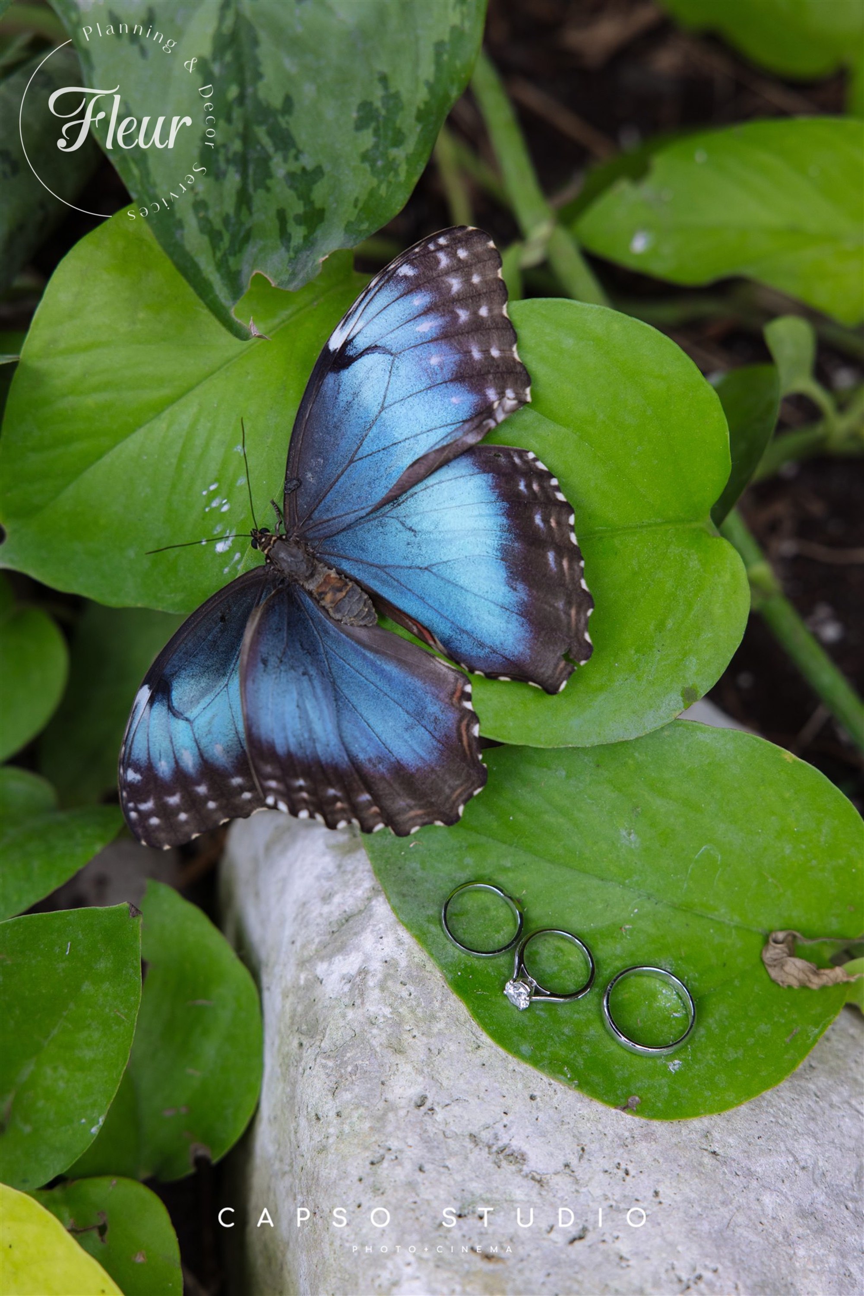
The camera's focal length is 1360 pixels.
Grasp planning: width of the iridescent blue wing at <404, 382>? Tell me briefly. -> Close to 3.8 centimeters.
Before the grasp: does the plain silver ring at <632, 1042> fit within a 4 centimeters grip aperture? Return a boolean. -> true
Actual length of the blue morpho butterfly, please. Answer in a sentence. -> It's 14.0 centimeters long.
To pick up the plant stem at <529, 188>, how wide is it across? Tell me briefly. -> Around 0.9 centimeters across.
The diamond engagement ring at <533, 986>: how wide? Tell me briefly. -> About 1.9 centimeters.
